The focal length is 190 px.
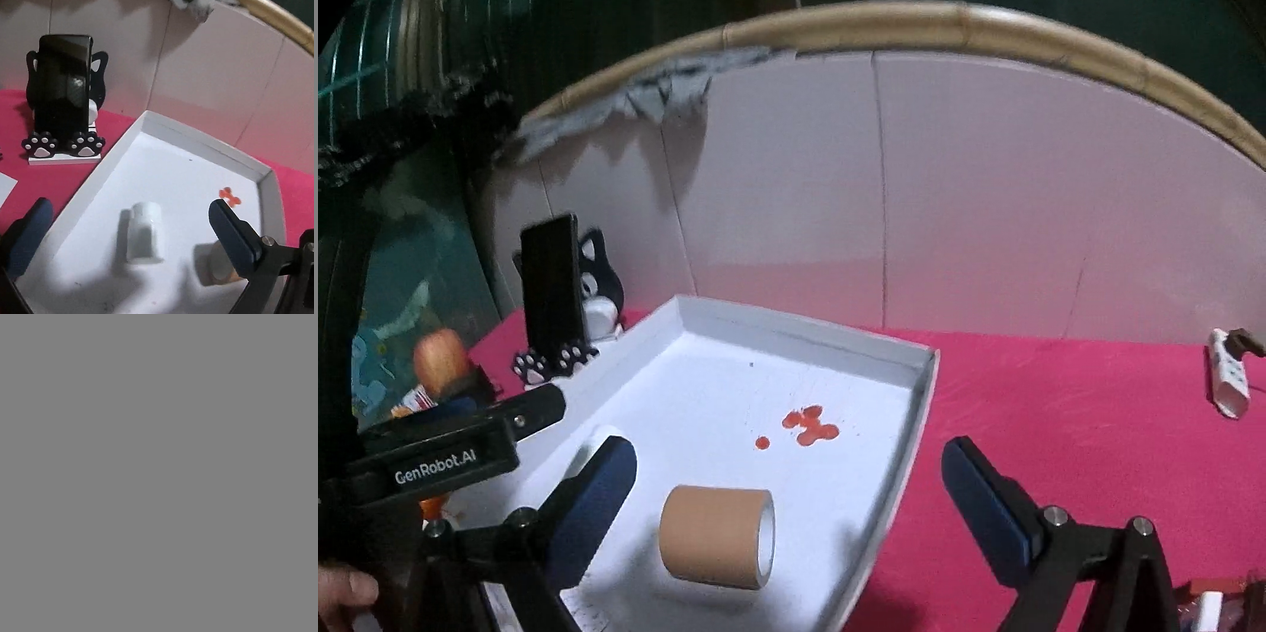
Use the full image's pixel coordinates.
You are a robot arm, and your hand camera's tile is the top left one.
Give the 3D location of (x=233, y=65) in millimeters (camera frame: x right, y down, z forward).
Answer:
(130, -146, 265)

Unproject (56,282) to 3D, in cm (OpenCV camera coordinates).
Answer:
(-8.7, 11.8, 12.6)

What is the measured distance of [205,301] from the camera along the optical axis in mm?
152

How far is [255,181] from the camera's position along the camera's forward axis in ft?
1.02

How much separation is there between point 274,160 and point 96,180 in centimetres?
39.4

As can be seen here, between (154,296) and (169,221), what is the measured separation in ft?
0.30

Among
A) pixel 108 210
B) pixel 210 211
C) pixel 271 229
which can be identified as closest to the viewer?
pixel 210 211

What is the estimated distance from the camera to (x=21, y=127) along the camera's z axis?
0.24 metres

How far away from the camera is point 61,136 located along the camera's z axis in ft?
0.69

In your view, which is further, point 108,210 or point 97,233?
point 108,210

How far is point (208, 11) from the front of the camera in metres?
0.20

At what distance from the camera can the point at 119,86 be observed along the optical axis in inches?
11.89

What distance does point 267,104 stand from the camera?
302 mm

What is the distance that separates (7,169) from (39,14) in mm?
266

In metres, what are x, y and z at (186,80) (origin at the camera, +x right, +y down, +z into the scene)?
(0.052, -0.125, 0.290)

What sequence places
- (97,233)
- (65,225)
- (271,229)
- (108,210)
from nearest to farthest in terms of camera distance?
(65,225), (97,233), (108,210), (271,229)

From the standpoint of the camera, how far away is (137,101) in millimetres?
320

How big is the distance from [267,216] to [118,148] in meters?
0.25

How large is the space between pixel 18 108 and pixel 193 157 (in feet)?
1.07

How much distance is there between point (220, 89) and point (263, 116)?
0.11 metres

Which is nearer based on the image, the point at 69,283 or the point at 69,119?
the point at 69,283

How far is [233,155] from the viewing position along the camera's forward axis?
0.30 metres
